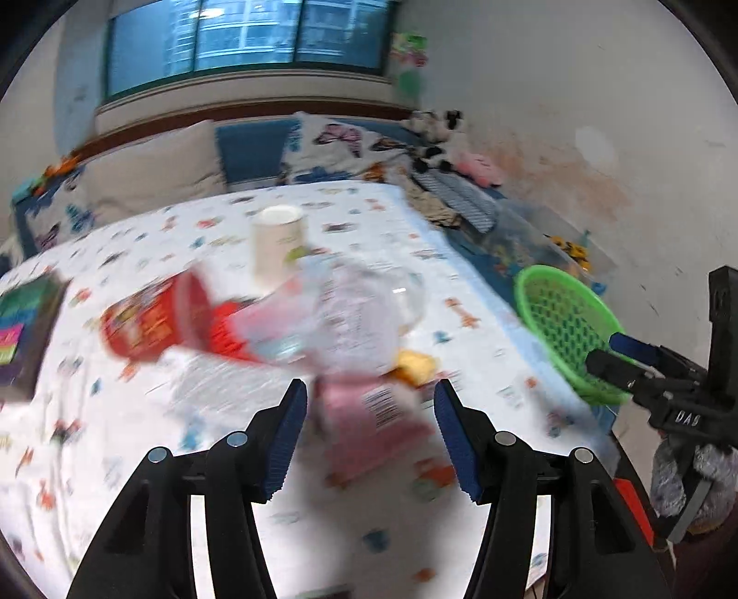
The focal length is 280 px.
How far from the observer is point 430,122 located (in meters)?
1.158

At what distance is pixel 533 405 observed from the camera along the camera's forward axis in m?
0.244

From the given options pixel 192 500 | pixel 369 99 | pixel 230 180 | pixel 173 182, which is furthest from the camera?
pixel 369 99

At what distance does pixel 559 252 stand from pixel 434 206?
58.1 centimetres

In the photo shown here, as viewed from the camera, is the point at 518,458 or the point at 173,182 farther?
the point at 173,182

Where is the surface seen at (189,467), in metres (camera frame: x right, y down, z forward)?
(-0.053, 0.046, 0.064)

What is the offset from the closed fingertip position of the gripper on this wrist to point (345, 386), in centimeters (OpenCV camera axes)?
(-1.7, 2.1, 8.3)

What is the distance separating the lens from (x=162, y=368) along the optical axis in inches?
5.90

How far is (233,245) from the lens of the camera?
35.6 cm

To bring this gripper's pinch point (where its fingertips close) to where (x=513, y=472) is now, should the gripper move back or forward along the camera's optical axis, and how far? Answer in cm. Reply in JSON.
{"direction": "back", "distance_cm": 7.1}

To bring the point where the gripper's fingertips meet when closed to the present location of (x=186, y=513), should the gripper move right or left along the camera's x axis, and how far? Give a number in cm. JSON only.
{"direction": "left", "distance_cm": 5.1}

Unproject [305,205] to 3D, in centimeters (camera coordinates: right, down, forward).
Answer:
(-11.0, -18.9, 46.4)

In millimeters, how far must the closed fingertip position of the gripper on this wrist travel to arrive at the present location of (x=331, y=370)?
45

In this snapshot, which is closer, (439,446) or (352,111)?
(439,446)

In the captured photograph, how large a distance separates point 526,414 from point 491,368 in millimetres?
62

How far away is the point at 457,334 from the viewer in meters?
0.300

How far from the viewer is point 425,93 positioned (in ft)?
4.280

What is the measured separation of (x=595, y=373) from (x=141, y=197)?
4.112ft

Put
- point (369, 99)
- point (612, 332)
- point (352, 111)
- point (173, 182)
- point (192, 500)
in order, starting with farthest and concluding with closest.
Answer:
point (369, 99)
point (352, 111)
point (173, 182)
point (612, 332)
point (192, 500)

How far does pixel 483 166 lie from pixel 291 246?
1.143 metres

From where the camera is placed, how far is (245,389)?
0.502 feet

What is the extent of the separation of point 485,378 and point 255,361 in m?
0.214

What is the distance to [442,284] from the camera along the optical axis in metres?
0.356

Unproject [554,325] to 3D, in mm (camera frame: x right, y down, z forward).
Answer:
(371, 23, 481)

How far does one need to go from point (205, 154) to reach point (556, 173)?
137.1 cm

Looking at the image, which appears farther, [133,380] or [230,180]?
[230,180]

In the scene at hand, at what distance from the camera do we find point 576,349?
1.489ft
